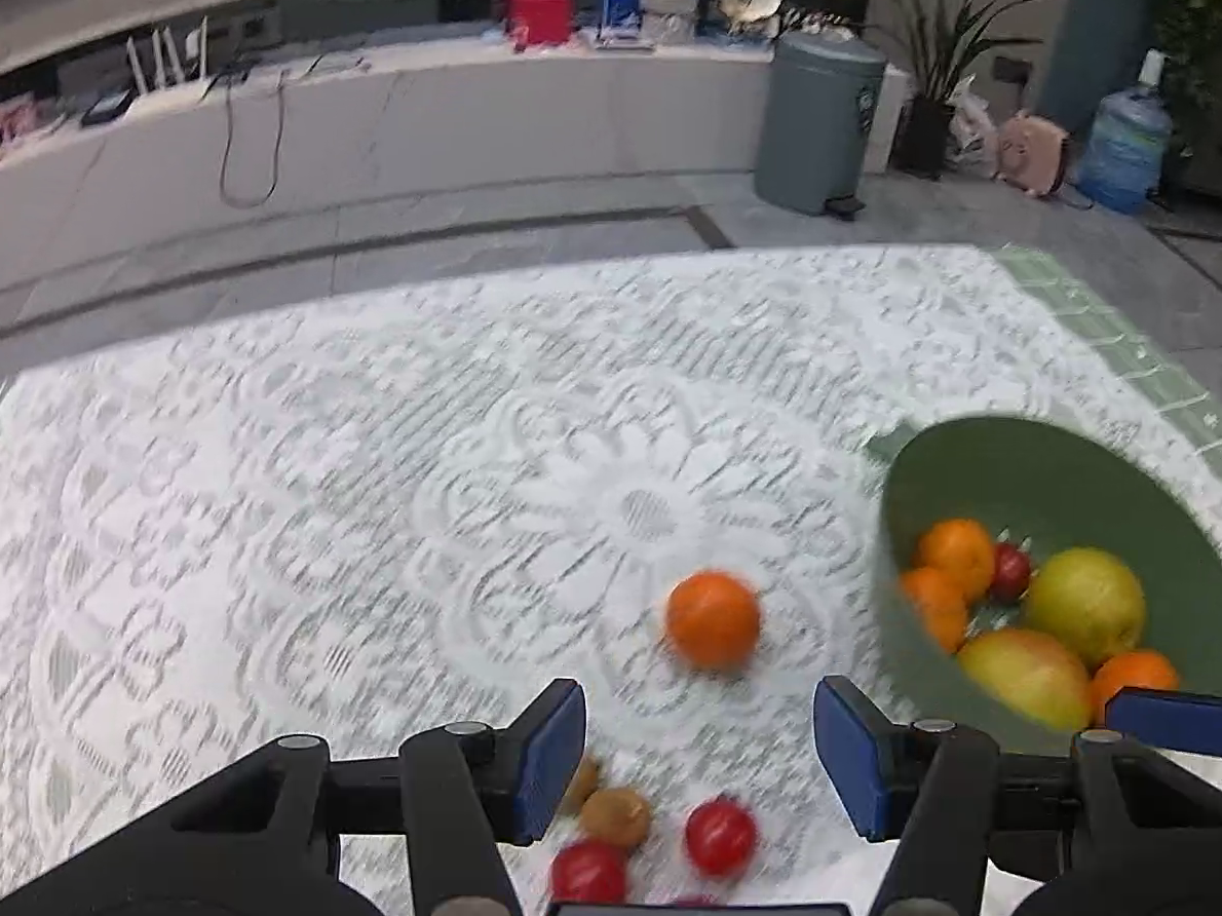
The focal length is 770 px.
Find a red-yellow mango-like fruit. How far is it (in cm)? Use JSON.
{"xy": [1026, 675], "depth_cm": 29.9}
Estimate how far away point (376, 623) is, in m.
0.34
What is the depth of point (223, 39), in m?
1.25
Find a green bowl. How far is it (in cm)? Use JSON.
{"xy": [1188, 526], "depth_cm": 34.7}
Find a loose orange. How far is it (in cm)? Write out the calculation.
Position in the image: (713, 620)
Edge pixels: (712, 570), (712, 674)
Size in the image = 674 − 570 = 104 px
True size ≈ 4.6 cm
Distance = focal length × true size / size in the image = 770 × 4.6 / 104 = 34.1 cm
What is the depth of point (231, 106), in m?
1.20
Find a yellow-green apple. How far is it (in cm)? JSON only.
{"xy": [1087, 605], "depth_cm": 33.0}
